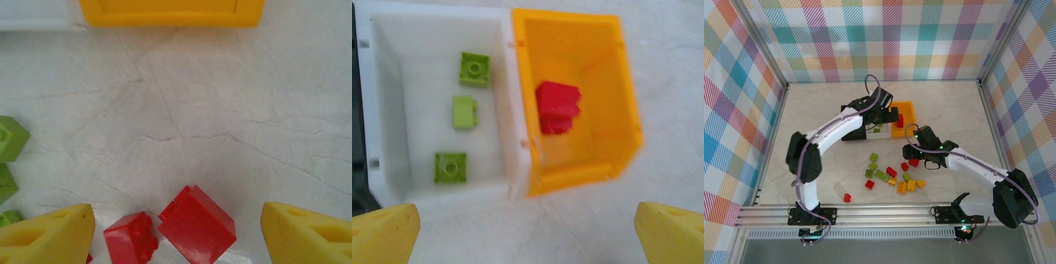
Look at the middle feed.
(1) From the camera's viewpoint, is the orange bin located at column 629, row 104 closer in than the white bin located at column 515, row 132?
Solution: no
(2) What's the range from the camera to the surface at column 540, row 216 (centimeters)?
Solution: ~26.1 cm
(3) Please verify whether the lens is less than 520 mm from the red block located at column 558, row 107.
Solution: yes
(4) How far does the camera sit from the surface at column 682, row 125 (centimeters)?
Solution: ~34.0 cm
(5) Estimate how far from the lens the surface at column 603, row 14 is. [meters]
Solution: ~0.320 m
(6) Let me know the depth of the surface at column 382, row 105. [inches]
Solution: ~6.8 in
